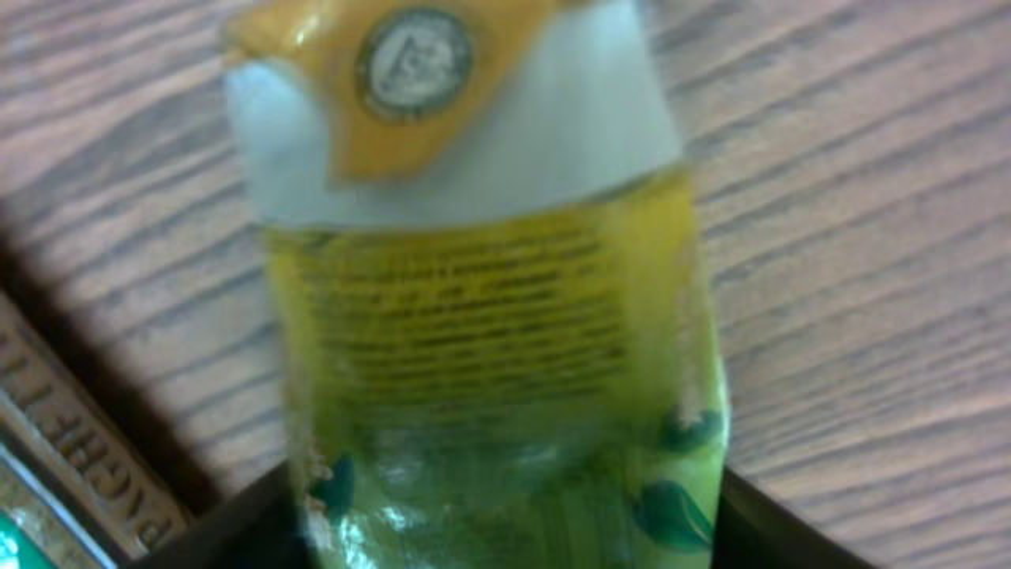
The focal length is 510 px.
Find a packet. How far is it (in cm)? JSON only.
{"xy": [462, 144], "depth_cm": 9.3}
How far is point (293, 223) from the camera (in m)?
0.097
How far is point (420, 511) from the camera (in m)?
0.074
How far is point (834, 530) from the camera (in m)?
0.129
